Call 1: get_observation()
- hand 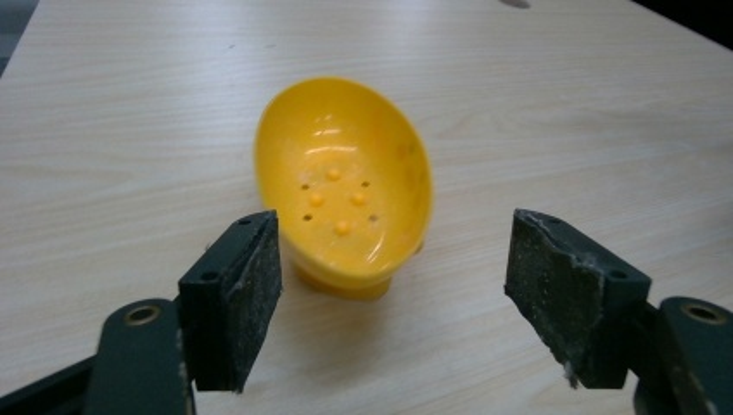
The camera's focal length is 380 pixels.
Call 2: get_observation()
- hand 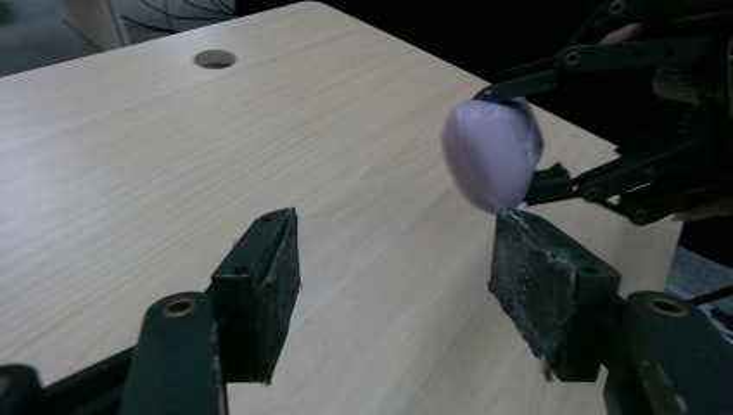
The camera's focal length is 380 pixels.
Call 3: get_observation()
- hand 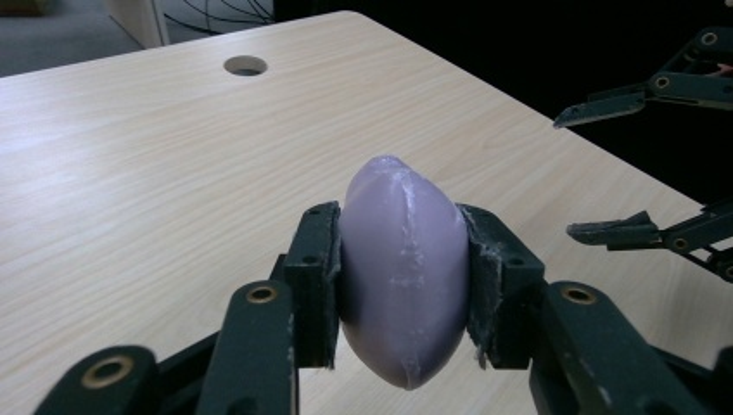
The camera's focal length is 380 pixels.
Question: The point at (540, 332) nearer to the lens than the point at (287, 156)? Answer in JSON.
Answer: {"value": true}

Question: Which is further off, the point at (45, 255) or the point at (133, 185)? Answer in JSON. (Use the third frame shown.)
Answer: {"value": "point at (133, 185)"}

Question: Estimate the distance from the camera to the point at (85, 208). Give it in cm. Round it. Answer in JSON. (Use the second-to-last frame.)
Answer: {"value_cm": 29}

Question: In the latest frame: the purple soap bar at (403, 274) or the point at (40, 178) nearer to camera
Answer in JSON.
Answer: {"value": "purple soap bar at (403, 274)"}

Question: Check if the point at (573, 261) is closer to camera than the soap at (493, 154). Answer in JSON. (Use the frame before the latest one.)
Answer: {"value": true}

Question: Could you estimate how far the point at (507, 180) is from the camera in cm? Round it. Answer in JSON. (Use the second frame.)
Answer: {"value_cm": 15}

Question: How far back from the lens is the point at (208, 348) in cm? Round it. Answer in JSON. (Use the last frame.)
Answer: {"value_cm": 7}

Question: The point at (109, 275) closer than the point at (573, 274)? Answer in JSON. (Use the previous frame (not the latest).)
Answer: {"value": false}

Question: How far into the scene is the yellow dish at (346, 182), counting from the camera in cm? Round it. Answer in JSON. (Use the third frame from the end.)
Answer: {"value_cm": 19}

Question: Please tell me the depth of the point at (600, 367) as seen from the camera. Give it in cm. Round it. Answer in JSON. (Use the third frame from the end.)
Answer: {"value_cm": 7}

